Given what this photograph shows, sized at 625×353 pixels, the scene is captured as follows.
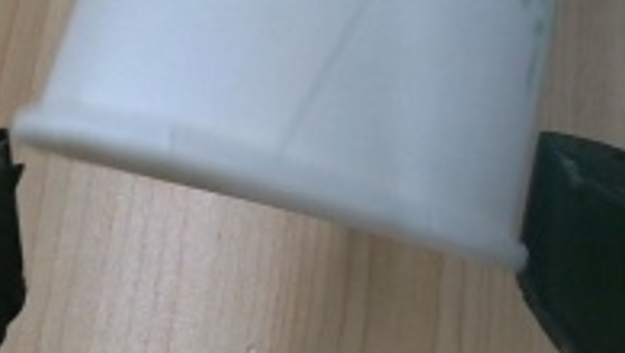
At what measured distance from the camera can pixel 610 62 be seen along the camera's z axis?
18.6 cm

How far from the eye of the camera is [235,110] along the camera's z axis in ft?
0.23

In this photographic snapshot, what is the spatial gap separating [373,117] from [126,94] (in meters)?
0.03

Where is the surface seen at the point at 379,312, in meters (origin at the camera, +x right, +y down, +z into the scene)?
(0.016, 0.034, 0.175)

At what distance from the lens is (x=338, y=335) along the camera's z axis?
0.573 feet

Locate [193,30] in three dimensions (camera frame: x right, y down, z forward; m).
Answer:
(-0.012, -0.015, 0.071)

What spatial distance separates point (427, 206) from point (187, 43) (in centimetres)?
3.0

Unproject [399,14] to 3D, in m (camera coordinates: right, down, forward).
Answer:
(0.009, -0.017, 0.074)

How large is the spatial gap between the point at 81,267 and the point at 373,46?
5.38 inches

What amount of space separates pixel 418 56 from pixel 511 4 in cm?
1.5

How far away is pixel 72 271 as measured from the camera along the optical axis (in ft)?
0.61

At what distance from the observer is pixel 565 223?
94 millimetres

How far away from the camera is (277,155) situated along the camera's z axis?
0.07 meters

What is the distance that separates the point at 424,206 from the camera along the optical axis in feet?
0.24

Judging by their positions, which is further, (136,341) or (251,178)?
(136,341)

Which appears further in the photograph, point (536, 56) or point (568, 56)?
point (568, 56)

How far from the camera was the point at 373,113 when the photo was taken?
0.07 meters

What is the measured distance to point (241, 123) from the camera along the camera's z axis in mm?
70
